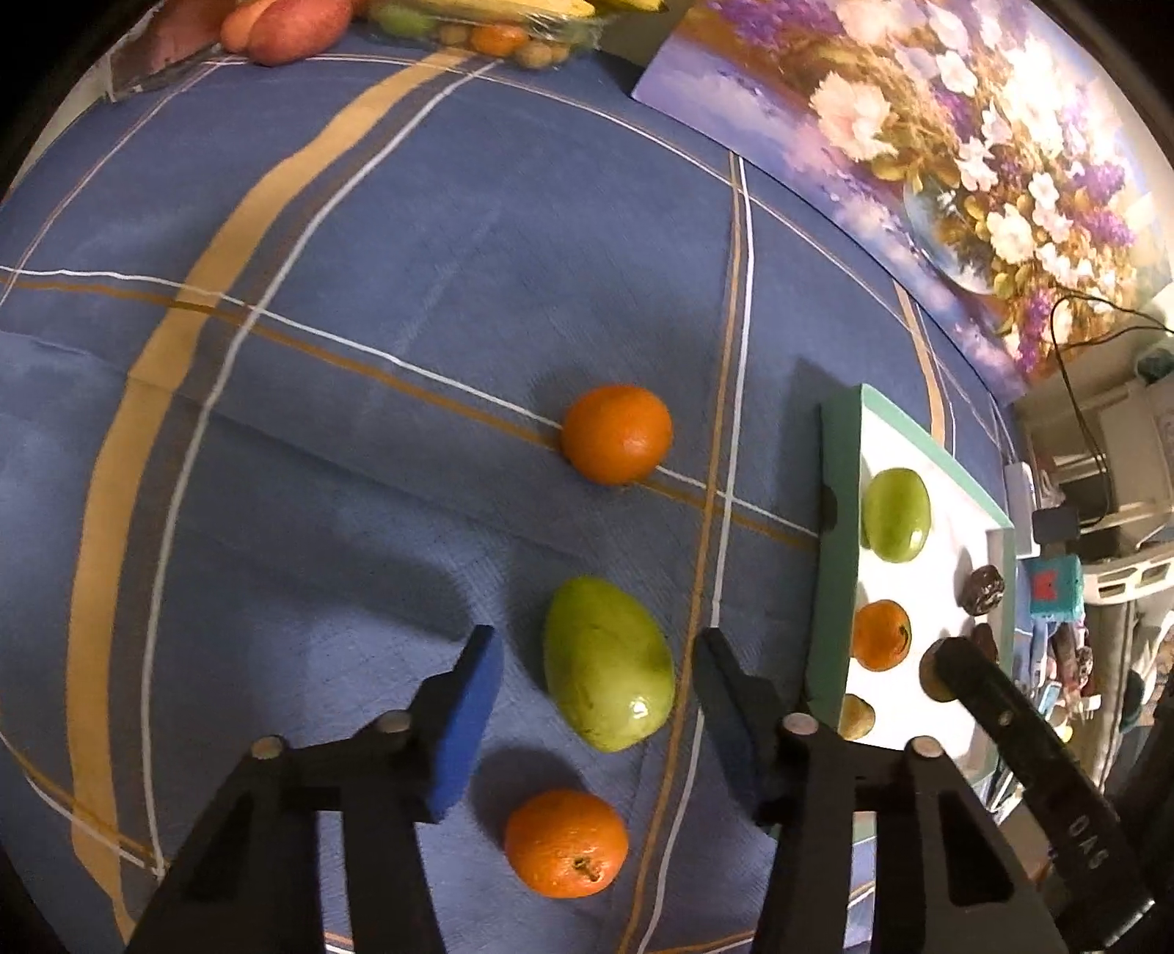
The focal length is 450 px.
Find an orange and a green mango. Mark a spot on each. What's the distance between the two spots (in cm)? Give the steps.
Orange: at (564, 839), depth ≈ 10.6 cm
Green mango: at (605, 654), depth ≈ 11.7 cm
Difference across the image ≈ 5.8 cm
Depth difference = 11.7 - 10.6 = 1.1 cm
Total distance = sqrt(difference across the image^2 + depth difference^2) = sqrt(5.8^2 + 1.1^2) = 5.9 cm
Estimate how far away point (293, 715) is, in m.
0.11
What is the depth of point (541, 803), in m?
0.12
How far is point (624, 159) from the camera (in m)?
0.20
